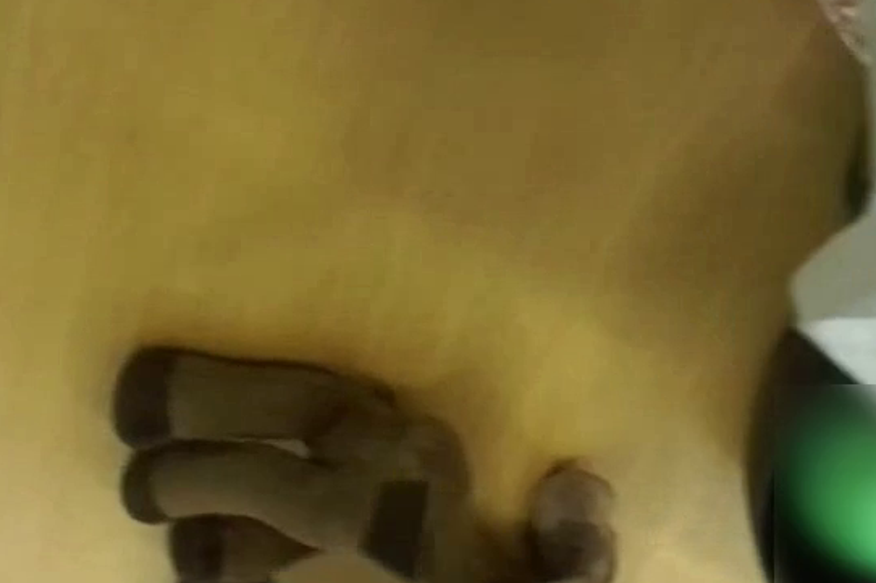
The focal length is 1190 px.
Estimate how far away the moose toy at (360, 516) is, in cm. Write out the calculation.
Physical span ≈ 19.0 cm
Edge pixels: (121, 493), (615, 542)
Span in pixels = √((615 - 121)² + (542 - 493)²) = 496 px
Distance from the camera = focal length × physical span / span in pixels = 1190 × 19.0 / 496 = 45.6 cm
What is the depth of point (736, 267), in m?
0.44
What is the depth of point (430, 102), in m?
0.38
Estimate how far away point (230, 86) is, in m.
0.37
